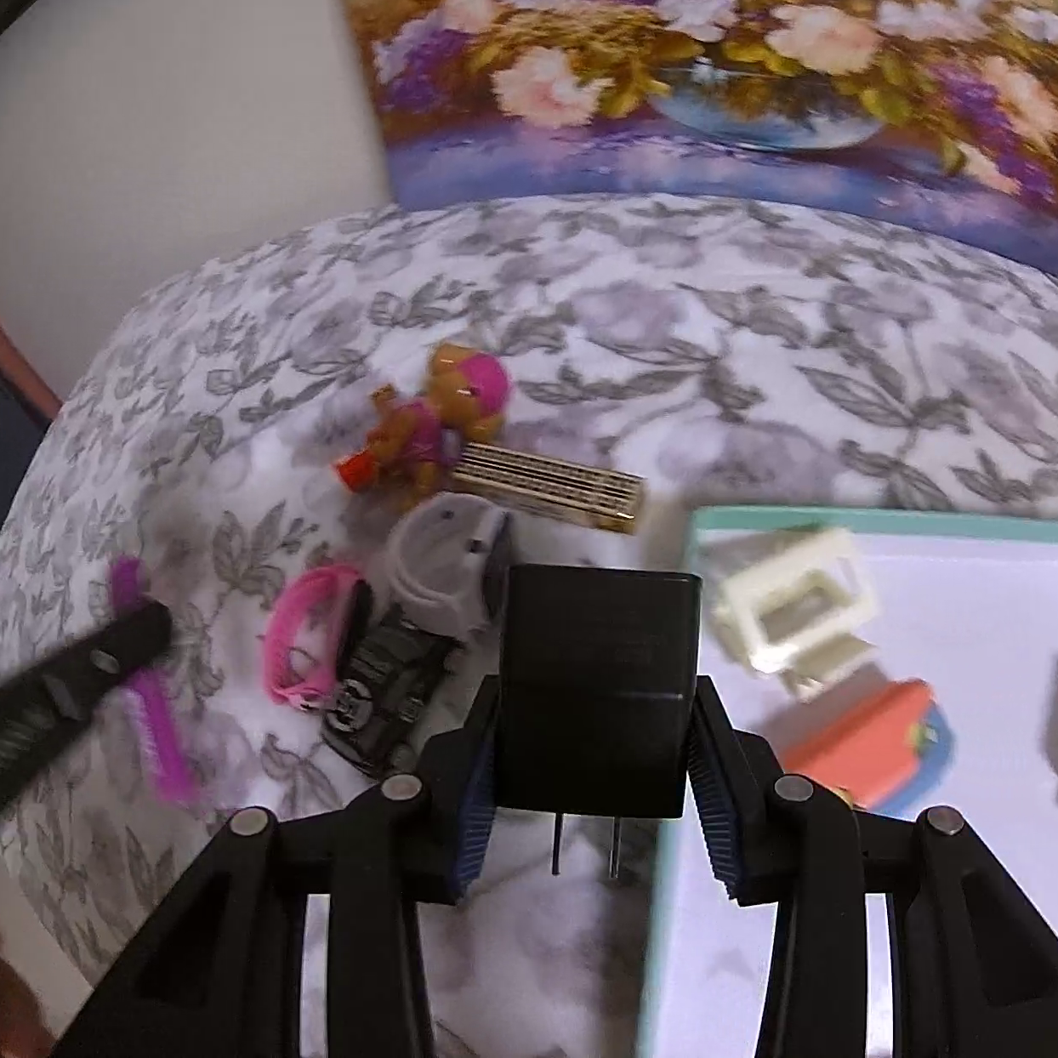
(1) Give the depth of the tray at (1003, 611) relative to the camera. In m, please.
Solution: Around 0.169 meters
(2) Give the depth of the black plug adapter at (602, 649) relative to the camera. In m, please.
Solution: Around 0.100 meters
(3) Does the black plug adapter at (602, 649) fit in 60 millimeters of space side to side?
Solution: Yes
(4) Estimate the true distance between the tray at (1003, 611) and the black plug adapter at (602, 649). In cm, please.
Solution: Around 18.5 centimeters
